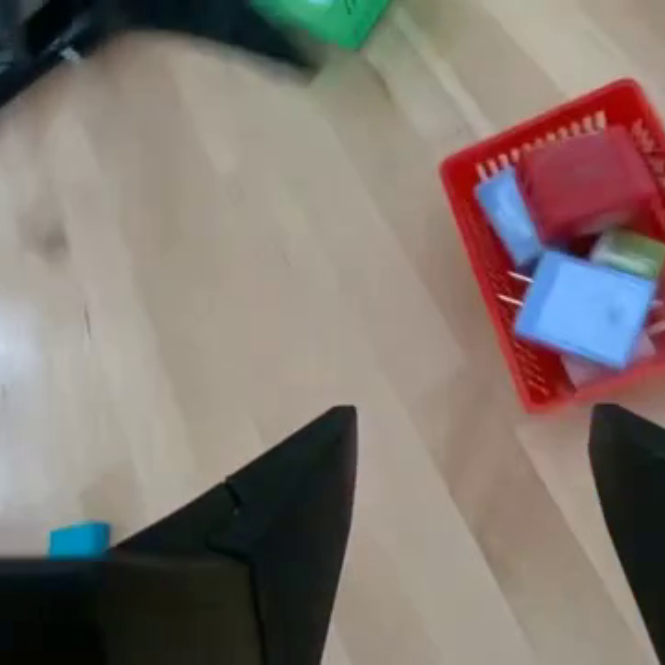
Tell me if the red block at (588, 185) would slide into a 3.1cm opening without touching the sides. No.
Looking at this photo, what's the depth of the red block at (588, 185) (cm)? It's roughly 29.1cm from the lens.
